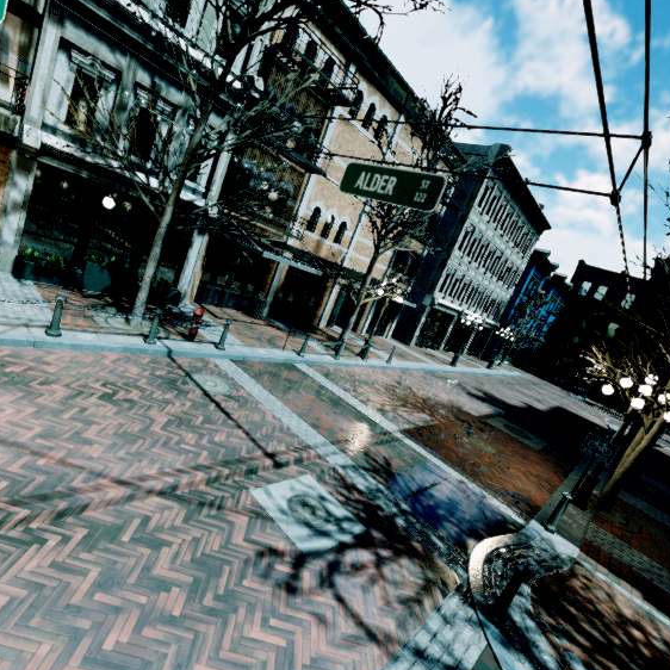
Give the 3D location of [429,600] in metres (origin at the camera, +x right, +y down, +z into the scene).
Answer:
(1.22, 3.44, 4.96)

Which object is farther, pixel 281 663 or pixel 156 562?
pixel 156 562

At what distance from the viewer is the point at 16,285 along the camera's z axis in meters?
9.24

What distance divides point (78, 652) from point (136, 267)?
11.4m

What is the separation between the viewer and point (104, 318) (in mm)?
9386

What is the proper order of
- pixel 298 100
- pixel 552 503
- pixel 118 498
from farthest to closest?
pixel 298 100 > pixel 552 503 > pixel 118 498

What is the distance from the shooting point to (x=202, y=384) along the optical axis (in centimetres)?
835

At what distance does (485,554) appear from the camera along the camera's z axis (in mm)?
6353

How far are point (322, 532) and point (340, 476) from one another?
65.7 inches

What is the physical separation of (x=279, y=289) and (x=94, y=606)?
14752 millimetres

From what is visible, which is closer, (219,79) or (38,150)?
(219,79)

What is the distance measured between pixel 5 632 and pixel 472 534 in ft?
21.5

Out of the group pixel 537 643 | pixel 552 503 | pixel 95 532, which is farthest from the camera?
pixel 552 503

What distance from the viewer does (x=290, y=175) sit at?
604 inches

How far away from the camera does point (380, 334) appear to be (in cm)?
2550

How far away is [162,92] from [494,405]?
59.6 feet

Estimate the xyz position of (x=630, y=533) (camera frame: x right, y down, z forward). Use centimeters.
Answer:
(718, 485, 955)

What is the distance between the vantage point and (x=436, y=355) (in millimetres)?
27335

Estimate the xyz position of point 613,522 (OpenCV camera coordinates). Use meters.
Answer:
(6.89, 4.66, 9.70)

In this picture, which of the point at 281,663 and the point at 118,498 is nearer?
the point at 281,663

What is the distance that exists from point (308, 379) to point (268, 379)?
5.34 feet

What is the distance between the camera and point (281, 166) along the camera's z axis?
48.9ft

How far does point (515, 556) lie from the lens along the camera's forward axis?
6.64 meters
